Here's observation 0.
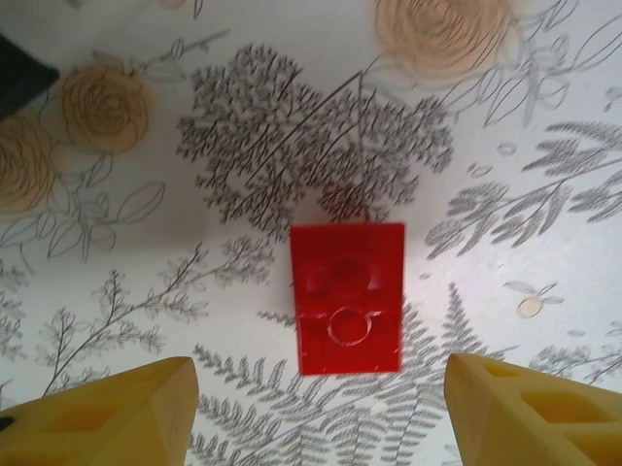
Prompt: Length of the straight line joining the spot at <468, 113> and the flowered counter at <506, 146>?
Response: Approx. 16 millimetres

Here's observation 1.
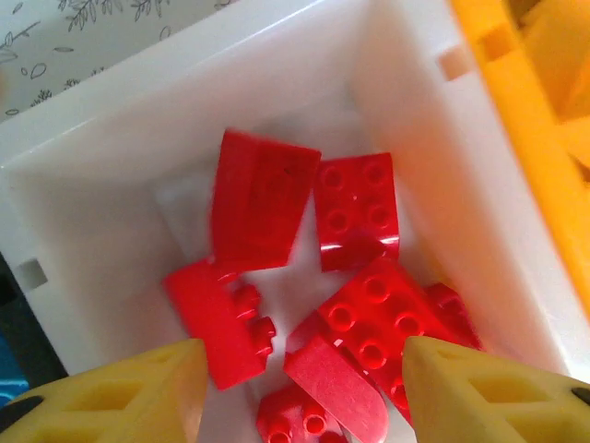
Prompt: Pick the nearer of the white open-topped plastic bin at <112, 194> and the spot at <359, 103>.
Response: The white open-topped plastic bin at <112, 194>

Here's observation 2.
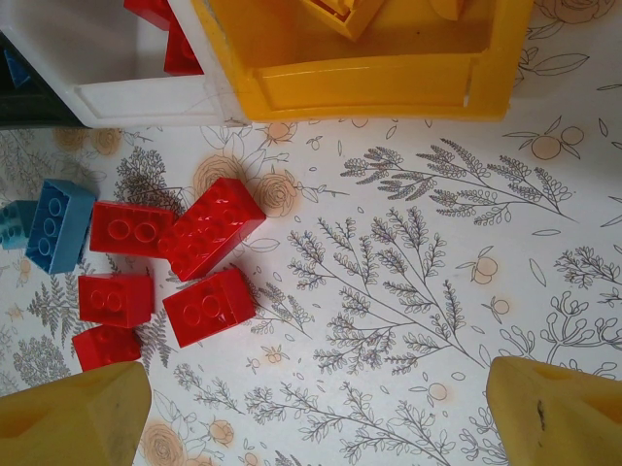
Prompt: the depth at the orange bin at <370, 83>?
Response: Approx. 159 millimetres

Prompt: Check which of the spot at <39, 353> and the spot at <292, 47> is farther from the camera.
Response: The spot at <39, 353>

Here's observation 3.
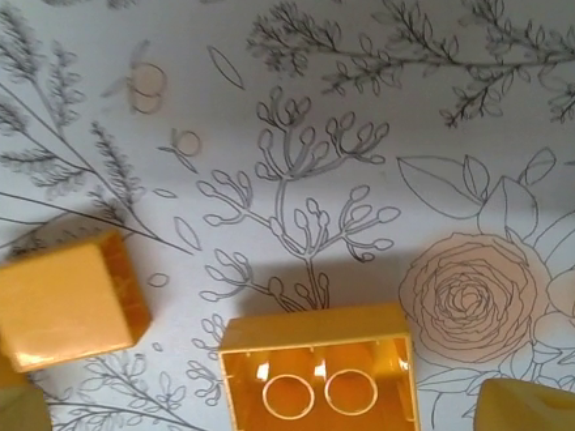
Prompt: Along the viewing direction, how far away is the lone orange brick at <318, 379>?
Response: Approx. 138 millimetres

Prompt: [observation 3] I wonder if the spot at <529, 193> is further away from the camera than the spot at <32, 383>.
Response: Nope

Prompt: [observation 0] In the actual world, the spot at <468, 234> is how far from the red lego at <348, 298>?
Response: Approx. 50 millimetres

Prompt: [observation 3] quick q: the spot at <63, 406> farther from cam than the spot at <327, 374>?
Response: Yep

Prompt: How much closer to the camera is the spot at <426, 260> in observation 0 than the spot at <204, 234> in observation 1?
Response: 30 millimetres

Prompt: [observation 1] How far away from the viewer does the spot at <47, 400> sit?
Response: Approx. 63 millimetres

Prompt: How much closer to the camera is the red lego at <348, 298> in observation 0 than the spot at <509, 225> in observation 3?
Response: 32 millimetres

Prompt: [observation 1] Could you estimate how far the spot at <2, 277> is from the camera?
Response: Approx. 88 millimetres

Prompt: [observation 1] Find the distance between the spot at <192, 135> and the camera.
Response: Approx. 124 millimetres

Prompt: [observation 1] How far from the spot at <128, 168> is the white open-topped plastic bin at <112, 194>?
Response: Approx. 11 millimetres

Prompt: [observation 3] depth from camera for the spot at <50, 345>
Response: Approx. 139 millimetres

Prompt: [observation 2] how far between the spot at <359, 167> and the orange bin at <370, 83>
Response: Approx. 53 millimetres

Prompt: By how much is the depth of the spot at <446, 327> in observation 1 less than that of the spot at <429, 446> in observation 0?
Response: 23 millimetres

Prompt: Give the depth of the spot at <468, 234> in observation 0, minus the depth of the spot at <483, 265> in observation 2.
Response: -56 millimetres

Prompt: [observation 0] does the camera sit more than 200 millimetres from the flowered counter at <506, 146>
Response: Nope

